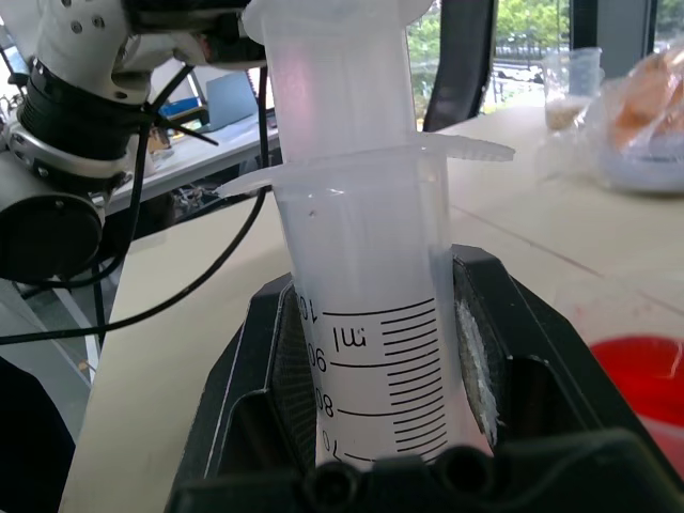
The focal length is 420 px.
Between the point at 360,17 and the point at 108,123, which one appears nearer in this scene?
the point at 360,17

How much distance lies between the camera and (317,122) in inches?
3.03

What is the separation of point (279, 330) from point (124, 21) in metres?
0.199

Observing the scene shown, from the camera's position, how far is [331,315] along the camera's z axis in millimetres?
79

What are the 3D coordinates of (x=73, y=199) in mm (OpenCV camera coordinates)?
(-159, -34, 253)

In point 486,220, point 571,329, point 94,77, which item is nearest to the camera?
point 571,329

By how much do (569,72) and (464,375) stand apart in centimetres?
60.7

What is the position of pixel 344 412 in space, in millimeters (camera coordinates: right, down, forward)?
(2, 31, 84)

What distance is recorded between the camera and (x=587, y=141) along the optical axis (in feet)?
1.507

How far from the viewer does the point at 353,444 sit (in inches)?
3.38

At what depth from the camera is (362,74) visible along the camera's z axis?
0.074 meters

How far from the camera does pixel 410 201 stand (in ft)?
0.248

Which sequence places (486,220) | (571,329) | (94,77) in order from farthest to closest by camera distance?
(486,220), (94,77), (571,329)

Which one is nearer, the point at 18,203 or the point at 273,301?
the point at 273,301

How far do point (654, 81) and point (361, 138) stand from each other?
0.473m

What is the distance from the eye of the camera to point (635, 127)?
1.344ft

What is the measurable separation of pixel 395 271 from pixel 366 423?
32mm

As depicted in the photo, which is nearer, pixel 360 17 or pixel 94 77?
pixel 360 17

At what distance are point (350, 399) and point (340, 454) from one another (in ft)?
0.046

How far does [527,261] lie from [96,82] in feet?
1.076

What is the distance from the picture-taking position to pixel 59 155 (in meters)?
0.240

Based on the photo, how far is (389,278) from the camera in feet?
0.251

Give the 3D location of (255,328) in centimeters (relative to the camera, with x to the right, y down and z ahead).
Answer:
(-1.4, 1.3, 7.5)
